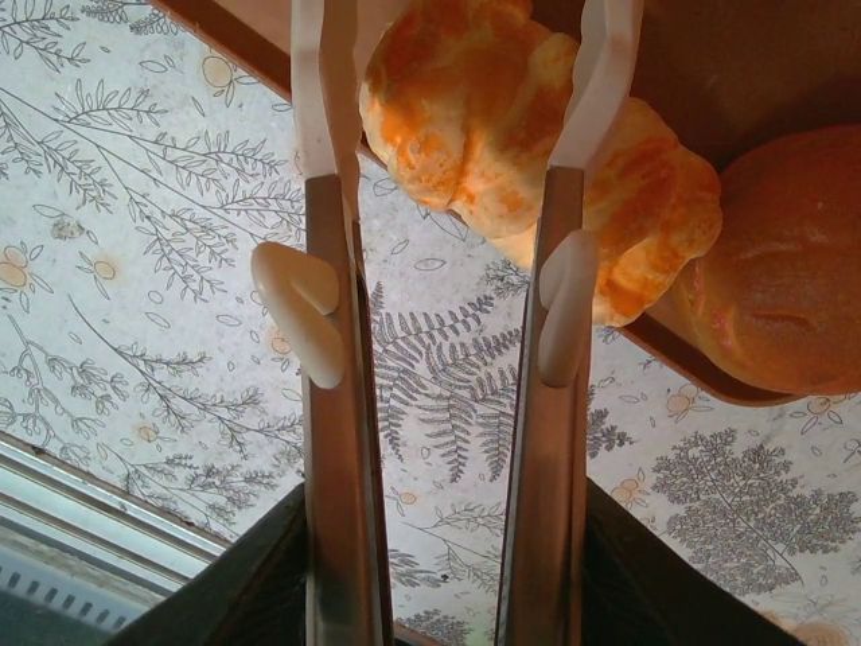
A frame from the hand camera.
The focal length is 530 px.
Which of the round bun located at (780,268) or the golden croissant located at (471,128) survives longer if the picture is cropped downward from its top?
A) the golden croissant
B) the round bun
-> B
Is pulling the round bun located at (780,268) to the right in the photo a way to move it away from the golden croissant located at (471,128)?
A) no
B) yes
-> B
If someone wants the gripper to touch the round bun located at (780,268), which way, right or left, should they move it in the camera's view?
A) right
B) left
-> A
